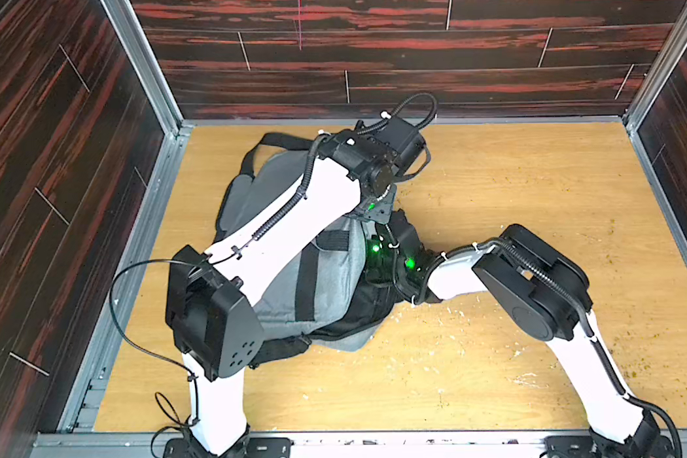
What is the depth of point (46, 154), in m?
0.80
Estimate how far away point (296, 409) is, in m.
0.81
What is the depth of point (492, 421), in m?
0.80
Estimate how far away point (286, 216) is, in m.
0.51
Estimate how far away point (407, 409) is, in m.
0.81
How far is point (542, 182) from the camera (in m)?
1.11
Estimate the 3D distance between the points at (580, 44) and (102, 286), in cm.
113.7
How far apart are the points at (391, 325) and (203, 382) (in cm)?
42.7
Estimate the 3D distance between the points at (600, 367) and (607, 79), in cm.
77.4
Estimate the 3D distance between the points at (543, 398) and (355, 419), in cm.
32.1
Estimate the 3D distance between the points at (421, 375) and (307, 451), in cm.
22.3
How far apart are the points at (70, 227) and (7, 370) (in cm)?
24.5
